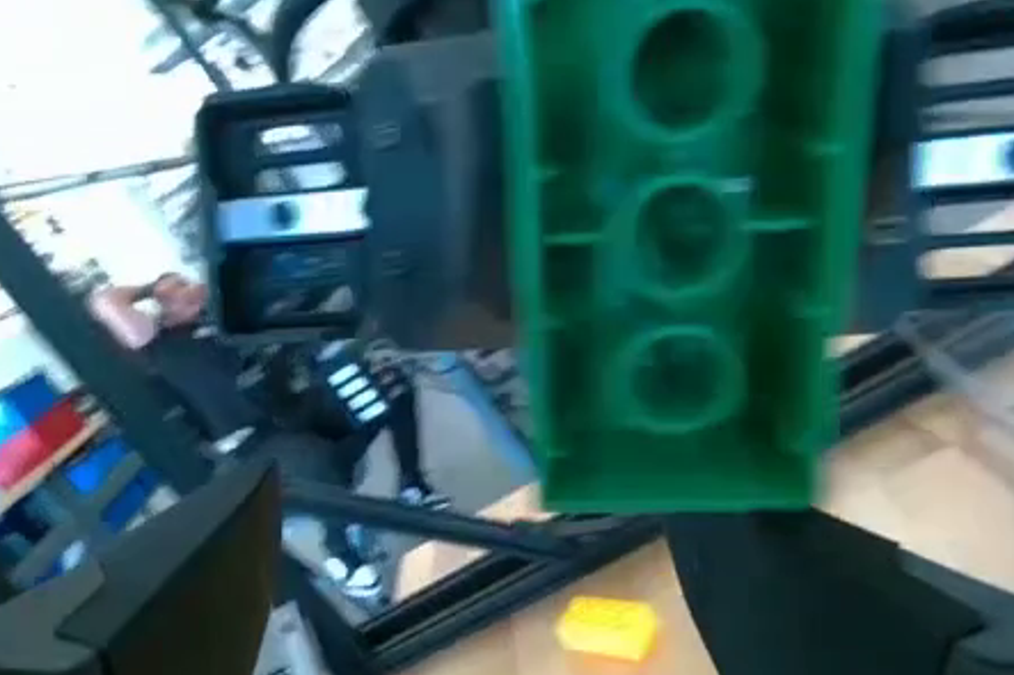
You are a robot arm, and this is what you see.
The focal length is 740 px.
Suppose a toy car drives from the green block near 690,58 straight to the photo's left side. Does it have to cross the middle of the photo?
yes
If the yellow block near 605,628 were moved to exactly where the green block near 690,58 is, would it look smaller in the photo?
no
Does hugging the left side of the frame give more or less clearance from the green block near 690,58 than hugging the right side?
more
